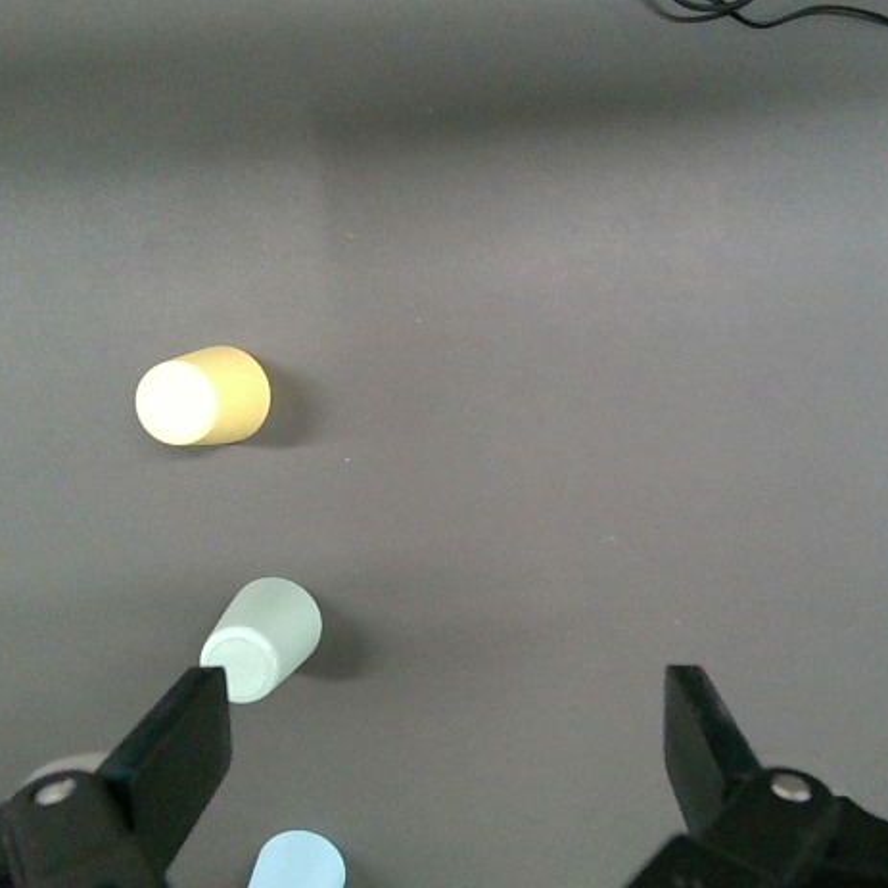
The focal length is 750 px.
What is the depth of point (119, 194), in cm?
56.3
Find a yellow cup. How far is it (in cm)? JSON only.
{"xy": [204, 397], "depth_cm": 49.6}
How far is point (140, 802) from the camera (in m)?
0.116
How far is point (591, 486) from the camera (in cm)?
58.1
